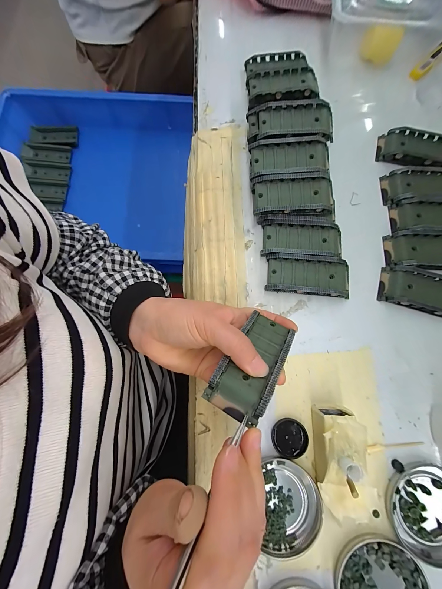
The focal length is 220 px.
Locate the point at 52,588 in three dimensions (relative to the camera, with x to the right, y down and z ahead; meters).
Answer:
(-0.101, 0.177, 0.135)

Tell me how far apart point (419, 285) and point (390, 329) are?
0.192 ft

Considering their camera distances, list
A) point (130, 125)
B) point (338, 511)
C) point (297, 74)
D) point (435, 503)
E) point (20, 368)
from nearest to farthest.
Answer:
point (20, 368)
point (338, 511)
point (435, 503)
point (297, 74)
point (130, 125)

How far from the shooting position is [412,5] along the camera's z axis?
0.960 ft

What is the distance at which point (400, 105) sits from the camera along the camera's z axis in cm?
32.6

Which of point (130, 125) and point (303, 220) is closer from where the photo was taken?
point (303, 220)

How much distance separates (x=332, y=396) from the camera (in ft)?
0.79

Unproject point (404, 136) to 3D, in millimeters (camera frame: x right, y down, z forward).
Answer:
(244, -211, 299)

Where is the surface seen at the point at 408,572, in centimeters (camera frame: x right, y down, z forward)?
(17.0, 25.3, 20.4)

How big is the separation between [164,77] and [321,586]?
100.6 centimetres

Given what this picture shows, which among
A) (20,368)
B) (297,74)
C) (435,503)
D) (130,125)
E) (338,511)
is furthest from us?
(130,125)

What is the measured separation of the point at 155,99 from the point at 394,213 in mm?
501

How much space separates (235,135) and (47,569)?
1.491 feet

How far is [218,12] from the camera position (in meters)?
0.39

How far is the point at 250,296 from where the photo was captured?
0.27 meters

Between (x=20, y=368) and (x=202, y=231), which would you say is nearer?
(x=20, y=368)

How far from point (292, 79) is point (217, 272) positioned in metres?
0.29

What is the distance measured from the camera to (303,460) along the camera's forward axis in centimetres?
22.8

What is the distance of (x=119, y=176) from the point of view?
0.56 m

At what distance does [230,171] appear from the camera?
306 mm

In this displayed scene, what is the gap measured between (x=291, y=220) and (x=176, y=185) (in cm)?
39.5

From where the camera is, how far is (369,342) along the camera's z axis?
0.25 meters
